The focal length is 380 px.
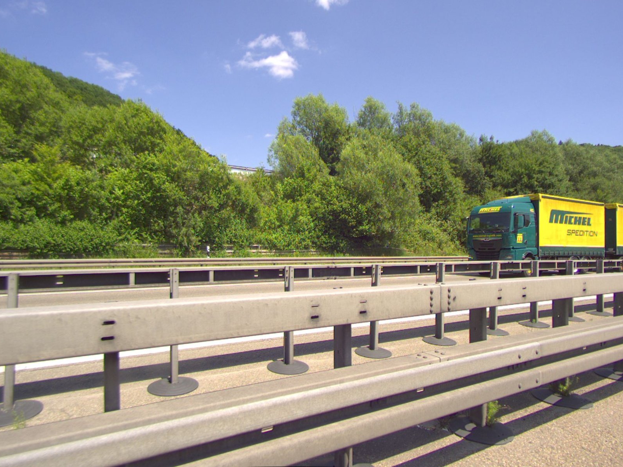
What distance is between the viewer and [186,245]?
71.1 ft

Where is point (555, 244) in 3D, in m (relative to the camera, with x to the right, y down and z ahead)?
(12.66, 0.57, 20.49)

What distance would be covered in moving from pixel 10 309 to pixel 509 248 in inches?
790

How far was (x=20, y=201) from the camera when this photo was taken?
18.3 meters

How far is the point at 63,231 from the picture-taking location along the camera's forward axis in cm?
1819

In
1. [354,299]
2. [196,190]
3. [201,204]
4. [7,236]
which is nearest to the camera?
[354,299]

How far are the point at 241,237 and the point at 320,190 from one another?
7.56m

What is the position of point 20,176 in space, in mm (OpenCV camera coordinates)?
(-14635, -2771, 18747)

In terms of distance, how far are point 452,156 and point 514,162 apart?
27.5ft

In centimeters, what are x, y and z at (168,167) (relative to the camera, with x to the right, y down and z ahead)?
(-837, -369, 2205)

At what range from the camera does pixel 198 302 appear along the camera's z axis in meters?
8.94

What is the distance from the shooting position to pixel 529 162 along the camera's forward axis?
4410cm

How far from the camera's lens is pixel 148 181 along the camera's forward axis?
67.4 feet

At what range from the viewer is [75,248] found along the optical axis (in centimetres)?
1866

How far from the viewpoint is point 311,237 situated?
27294mm

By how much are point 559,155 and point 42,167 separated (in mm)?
57988

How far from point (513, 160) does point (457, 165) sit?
6.71m

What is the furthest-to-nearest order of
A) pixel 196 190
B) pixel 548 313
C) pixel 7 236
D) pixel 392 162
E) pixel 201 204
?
pixel 392 162
pixel 201 204
pixel 196 190
pixel 7 236
pixel 548 313

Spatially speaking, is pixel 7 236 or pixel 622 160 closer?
pixel 7 236

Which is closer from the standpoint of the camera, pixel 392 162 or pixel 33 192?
pixel 33 192

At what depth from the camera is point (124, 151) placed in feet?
73.4

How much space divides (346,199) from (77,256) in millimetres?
17165

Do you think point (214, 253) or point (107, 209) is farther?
point (214, 253)
